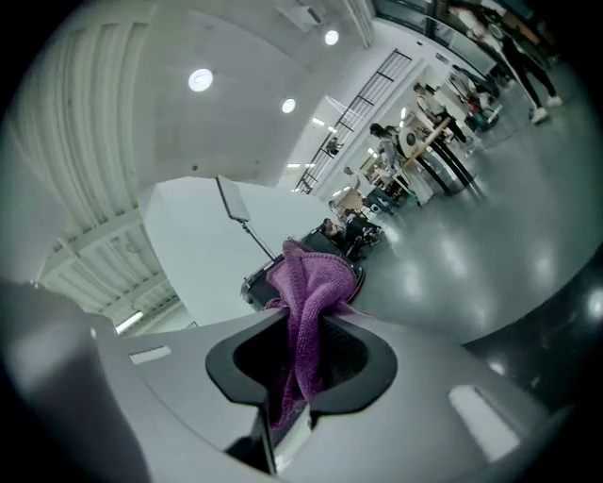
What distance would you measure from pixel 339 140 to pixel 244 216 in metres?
5.444

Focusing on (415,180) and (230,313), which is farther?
(415,180)

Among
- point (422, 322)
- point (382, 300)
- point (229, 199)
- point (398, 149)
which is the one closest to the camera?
point (422, 322)

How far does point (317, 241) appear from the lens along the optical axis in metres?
1.957

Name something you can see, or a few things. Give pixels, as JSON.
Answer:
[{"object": "cloth", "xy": [312, 298]}]

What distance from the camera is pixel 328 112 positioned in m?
4.354

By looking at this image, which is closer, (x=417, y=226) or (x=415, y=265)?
(x=415, y=265)

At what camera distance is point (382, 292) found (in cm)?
135.7

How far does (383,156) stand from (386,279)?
1854mm

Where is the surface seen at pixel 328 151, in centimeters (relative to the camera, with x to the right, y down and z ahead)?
(99.2, -346.3, 508.9)

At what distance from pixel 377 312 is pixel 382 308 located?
6.3 centimetres

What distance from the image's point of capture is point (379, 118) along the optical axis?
360.5 cm

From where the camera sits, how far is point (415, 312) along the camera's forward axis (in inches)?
32.69

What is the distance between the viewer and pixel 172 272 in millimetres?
743

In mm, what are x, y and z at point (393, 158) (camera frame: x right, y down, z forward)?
(1335, -1190, 1753)

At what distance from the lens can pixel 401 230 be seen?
2166 mm

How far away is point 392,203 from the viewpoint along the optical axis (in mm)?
3418

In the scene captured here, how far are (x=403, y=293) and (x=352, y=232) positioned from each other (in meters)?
1.861
